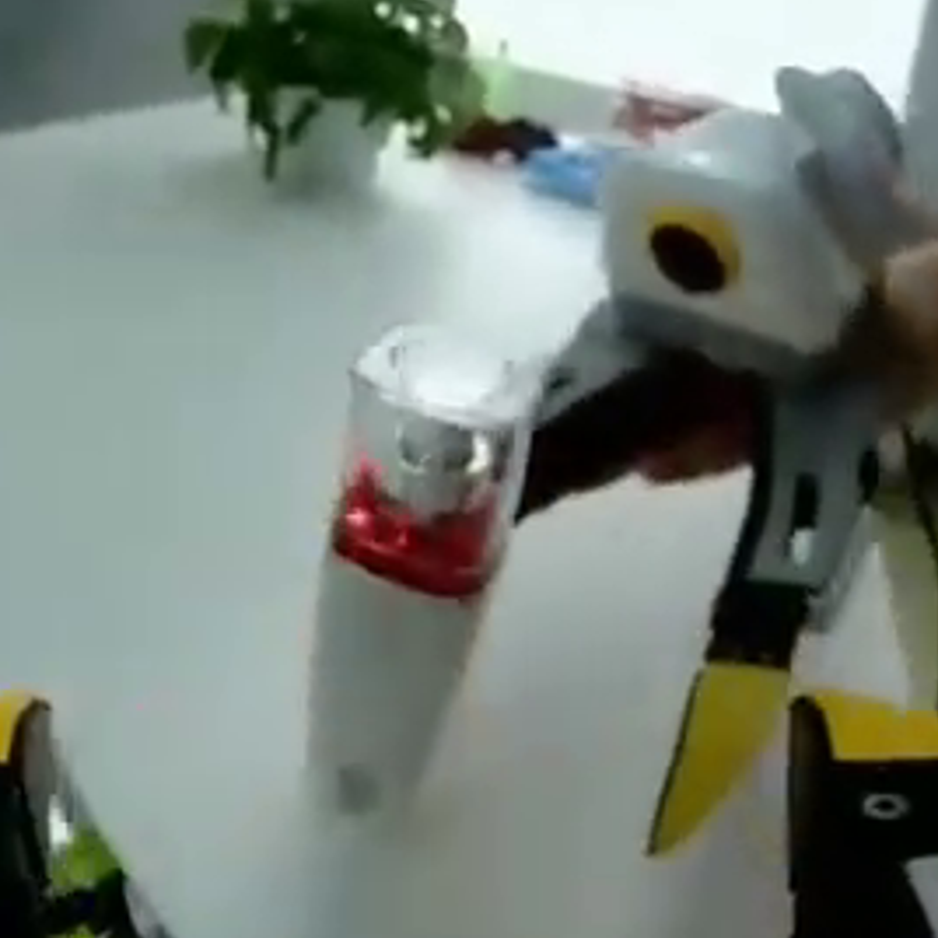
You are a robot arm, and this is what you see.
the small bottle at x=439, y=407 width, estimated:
3.8 centimeters.
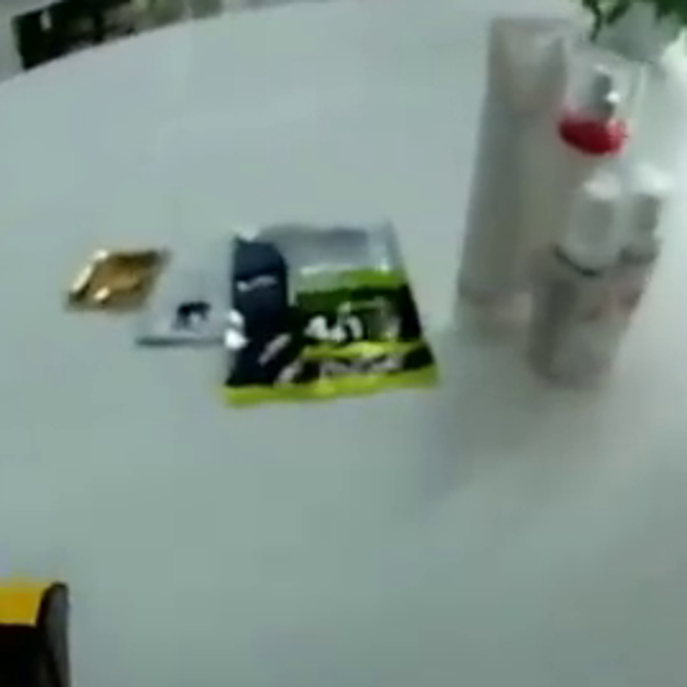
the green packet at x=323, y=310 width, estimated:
11.5 centimeters.
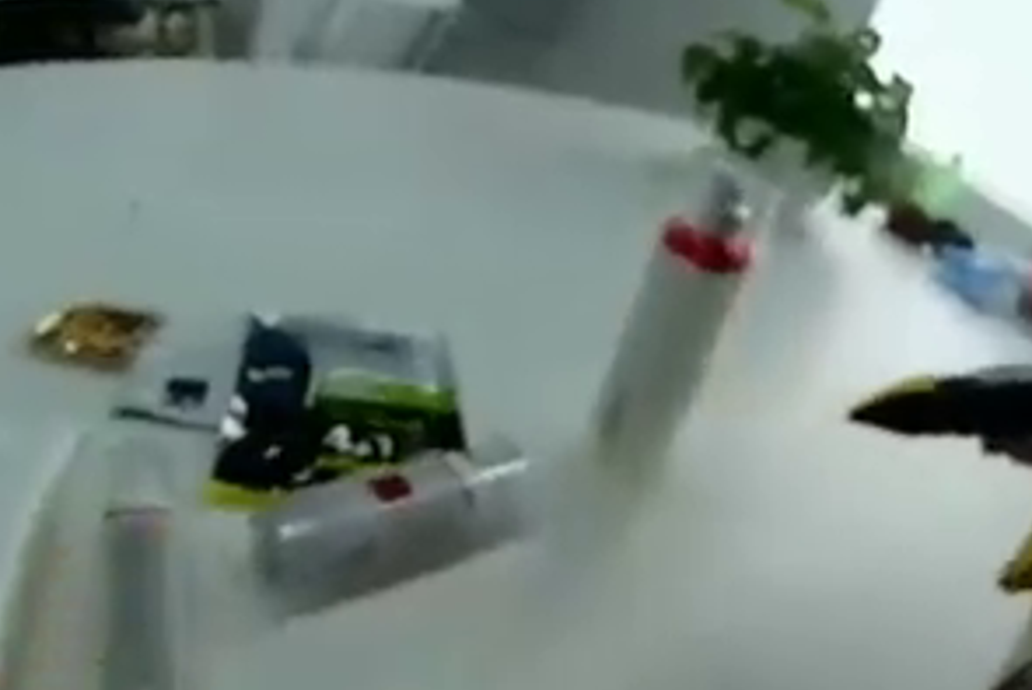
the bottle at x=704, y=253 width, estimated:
4.2 centimeters.
